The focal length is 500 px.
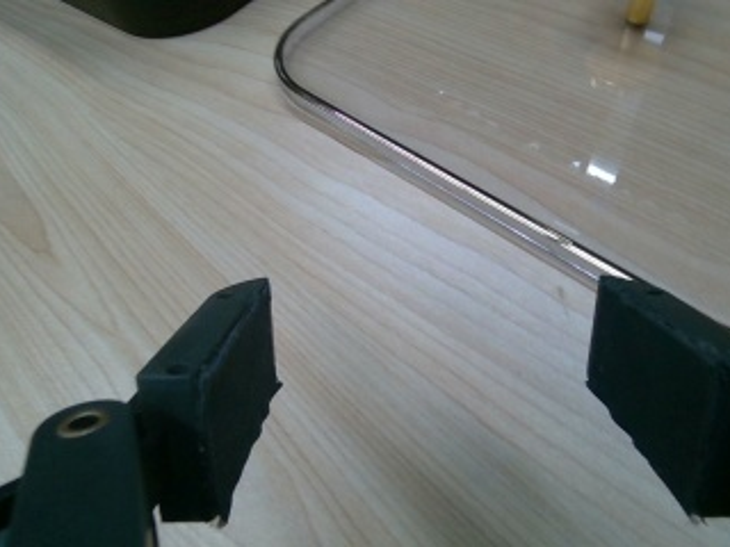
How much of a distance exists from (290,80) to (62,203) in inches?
4.17

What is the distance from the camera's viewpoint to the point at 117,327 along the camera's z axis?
0.17 m

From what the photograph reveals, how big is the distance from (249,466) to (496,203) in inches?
4.47

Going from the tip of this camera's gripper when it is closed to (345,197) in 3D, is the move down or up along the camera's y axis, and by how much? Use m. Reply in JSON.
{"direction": "up", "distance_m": 0.035}

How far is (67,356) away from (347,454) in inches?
3.96

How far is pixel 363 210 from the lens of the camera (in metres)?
0.18

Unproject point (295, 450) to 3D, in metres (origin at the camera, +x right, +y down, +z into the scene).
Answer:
(-0.019, 0.050, 0.140)

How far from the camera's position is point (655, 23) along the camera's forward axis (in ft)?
0.68

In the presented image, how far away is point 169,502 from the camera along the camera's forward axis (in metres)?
0.07

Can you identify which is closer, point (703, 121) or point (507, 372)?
point (507, 372)

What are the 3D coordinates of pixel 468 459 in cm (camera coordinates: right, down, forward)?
(2.8, 5.0, 13.2)

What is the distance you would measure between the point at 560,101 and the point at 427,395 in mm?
130

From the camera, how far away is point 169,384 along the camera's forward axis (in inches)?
2.59

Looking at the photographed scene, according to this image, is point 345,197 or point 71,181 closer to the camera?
point 345,197

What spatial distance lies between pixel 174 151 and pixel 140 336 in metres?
0.08

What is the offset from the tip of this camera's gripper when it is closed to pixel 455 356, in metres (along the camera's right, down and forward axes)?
(0.013, 0.018, 0.035)

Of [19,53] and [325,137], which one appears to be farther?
[19,53]

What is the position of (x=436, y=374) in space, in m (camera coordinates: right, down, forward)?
(0.021, 0.030, 0.145)

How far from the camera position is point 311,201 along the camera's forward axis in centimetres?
18.6

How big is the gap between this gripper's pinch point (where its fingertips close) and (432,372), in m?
0.04

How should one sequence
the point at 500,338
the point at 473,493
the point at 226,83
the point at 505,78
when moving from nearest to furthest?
the point at 473,493, the point at 500,338, the point at 505,78, the point at 226,83

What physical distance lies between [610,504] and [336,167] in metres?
0.14

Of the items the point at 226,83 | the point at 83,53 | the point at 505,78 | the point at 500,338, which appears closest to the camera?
the point at 500,338

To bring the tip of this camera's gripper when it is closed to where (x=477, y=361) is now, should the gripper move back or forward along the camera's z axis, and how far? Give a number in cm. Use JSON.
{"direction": "forward", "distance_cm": 3.3}

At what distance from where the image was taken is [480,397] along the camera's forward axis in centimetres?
13.9

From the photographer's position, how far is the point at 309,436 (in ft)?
0.46

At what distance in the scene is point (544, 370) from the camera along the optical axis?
14.0cm
